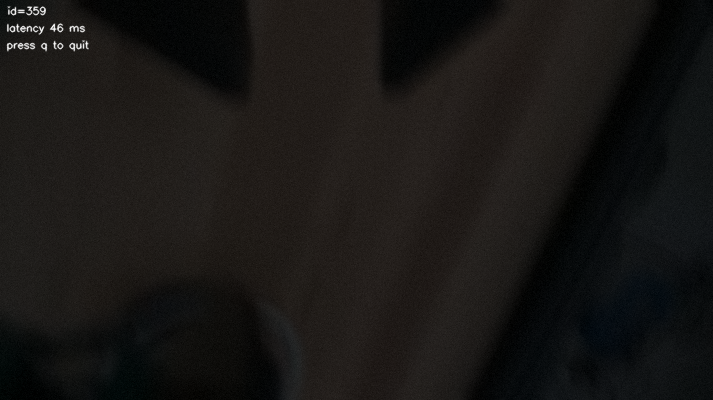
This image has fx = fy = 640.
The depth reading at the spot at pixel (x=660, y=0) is 29.0 cm.
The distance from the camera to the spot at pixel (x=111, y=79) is 20.8 cm.
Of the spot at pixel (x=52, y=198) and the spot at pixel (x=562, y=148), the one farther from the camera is the spot at pixel (x=562, y=148).
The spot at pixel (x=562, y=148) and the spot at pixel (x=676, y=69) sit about 6.3 cm from each other.
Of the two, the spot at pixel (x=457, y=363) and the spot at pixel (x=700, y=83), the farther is the spot at pixel (x=700, y=83).
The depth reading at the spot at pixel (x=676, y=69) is 29.2 cm.
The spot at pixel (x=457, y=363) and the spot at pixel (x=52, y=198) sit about 23.5 cm from each other.
